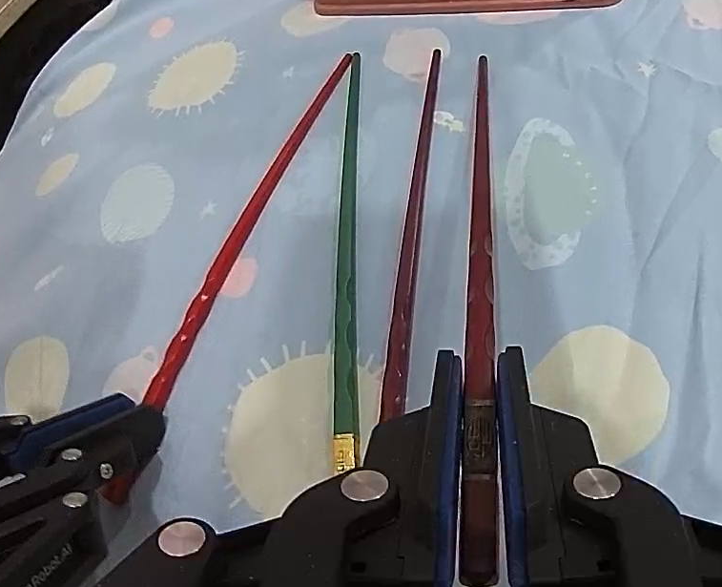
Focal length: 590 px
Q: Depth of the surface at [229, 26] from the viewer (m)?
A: About 0.35 m.
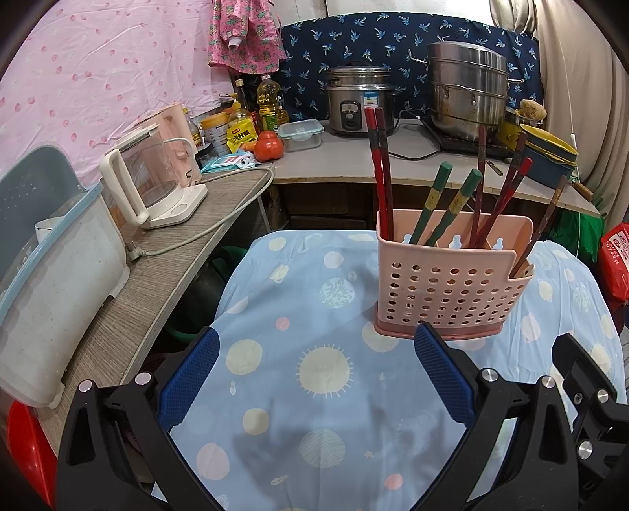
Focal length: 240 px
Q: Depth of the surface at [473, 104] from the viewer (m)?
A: About 0.48 m.
